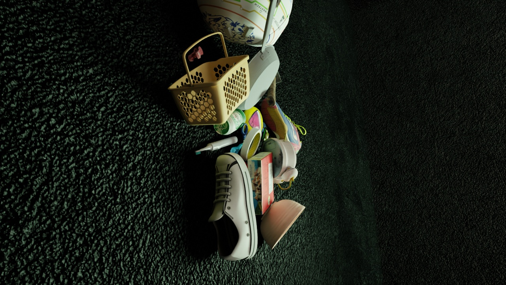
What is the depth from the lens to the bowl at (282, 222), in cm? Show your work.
Edge pixels: (298, 203), (266, 243)
Actual size across the view ≈ 14.4 cm
Size in pixels = √((298 - 266)² + (243 - 203)²) = 51 px
Focal length ≈ 360 px
Distance = focal length × actual size / size in pixels = 360 × 14.4 / 51 = 101.6 cm
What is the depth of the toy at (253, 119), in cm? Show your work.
Edge pixels: (253, 106), (258, 129)
Actual size across the view ≈ 6.7 cm
Size in pixels = √((258 - 253)² + (129 - 106)²) = 24 px
Distance = focal length × actual size / size in pixels = 360 × 6.7 / 24 = 100.5 cm
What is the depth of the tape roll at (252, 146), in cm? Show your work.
Edge pixels: (257, 128), (244, 160)
Actual size across the view ≈ 9.4 cm
Size in pixels = √((257 - 244)² + (160 - 128)²) = 35 px
Distance = focal length × actual size / size in pixels = 360 × 9.4 / 35 = 96.7 cm
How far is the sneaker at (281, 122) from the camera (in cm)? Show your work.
Edge pixels: (262, 101), (300, 148)
Actual size across the view ≈ 20.2 cm
Size in pixels = √((300 - 262)² + (148 - 101)²) = 60 px
Distance = focal length × actual size / size in pixels = 360 × 20.2 / 60 = 121.2 cm
